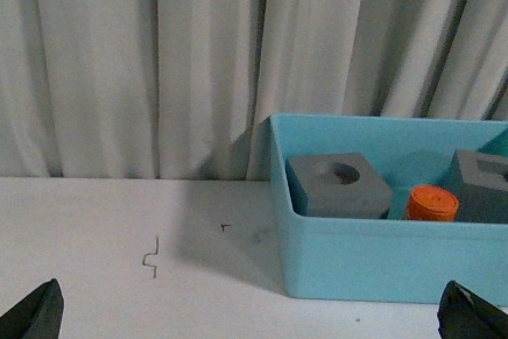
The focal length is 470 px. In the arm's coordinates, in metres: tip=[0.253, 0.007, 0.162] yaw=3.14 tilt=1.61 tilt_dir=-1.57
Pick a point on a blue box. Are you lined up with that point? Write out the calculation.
Blue box: at (498, 272)
Where the gripper would land if lowered straight down: below the picture
Gap right in the picture ≈ 0.277 m
Gap up in the picture ≈ 0.263 m
Picture right, in the arm's axes = (cos(yaw), sin(yaw)) = (cos(3.14), sin(3.14)) = (-1.000, 0.002)
Picture up, in the arm's axes = (-sin(yaw), cos(yaw)) = (-0.002, -1.000)
Move = gap right × picture right + gap up × picture up = 0.277 × (-1.000, 0.002) + 0.263 × (-0.002, -1.000) = (-0.278, -0.262) m
Goal = tip + move = (0.253, 0.007) + (-0.278, -0.262) = (-0.025, -0.255) m
Length of the move = √((-0.278)² + (-0.262)²) = 0.382 m
Lined up (within 0.02 m)? 0.382 ≥ 0.02, so no
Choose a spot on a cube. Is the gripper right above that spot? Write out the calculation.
Cube: at (337, 186)
Where the gripper would land if lowered straight down: below the picture
Gap right in the picture ≈ 0.141 m
Gap up in the picture ≈ 0.350 m
Picture right, in the arm's axes = (cos(yaw), sin(yaw)) = (cos(3.14), sin(3.14)) = (-1.000, 0.002)
Picture up, in the arm's axes = (-sin(yaw), cos(yaw)) = (-0.002, -1.000)
Move = gap right × picture right + gap up × picture up = 0.141 × (-1.000, 0.002) + 0.350 × (-0.002, -1.000) = (-0.142, -0.350) m
Goal = tip + move = (0.253, 0.007) + (-0.142, -0.350) = (0.111, -0.343) m
Length of the move = √((-0.142)² + (-0.350)²) = 0.378 m
Lined up (within 0.02 m)? 0.378 ≥ 0.02, so no
